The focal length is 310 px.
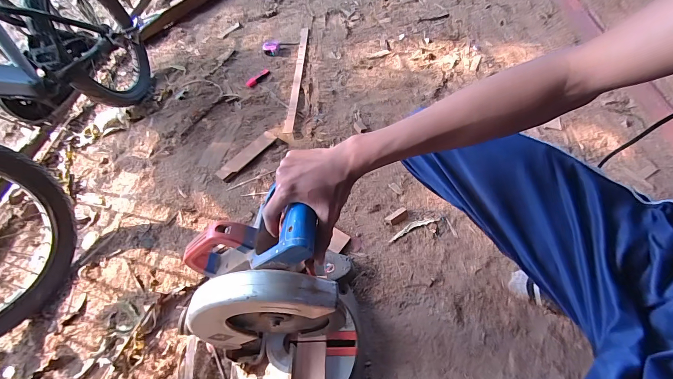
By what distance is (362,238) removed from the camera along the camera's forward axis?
75.0cm

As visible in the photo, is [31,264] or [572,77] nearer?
[572,77]

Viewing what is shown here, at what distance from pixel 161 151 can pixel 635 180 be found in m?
1.31

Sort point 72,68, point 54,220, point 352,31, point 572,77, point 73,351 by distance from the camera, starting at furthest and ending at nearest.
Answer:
point 352,31
point 72,68
point 54,220
point 73,351
point 572,77

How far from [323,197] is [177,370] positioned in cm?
51.6

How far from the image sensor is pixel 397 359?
0.59 m

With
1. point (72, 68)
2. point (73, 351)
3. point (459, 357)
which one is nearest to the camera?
point (459, 357)

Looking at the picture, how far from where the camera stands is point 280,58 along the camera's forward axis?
119.7cm

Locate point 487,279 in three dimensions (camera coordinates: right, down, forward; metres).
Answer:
(0.317, 0.189, 0.666)

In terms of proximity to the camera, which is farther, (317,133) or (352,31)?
(352,31)

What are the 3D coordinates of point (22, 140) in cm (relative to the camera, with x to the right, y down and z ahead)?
(-121.0, -18.7, 118.0)

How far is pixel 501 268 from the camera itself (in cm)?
67.7

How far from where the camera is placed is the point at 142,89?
116.1 centimetres

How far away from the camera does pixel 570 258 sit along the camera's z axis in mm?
419

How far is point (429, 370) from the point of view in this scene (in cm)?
57.3

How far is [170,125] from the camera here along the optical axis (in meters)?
1.05

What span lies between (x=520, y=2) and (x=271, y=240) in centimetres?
147.7

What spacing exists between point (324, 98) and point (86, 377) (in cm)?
92.6

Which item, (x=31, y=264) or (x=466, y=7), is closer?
(x=31, y=264)

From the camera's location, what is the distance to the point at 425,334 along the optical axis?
0.61 metres

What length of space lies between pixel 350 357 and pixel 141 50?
1285mm

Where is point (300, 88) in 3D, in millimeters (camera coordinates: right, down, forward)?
(-125, -354, 1089)

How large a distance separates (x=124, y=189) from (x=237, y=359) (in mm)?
648
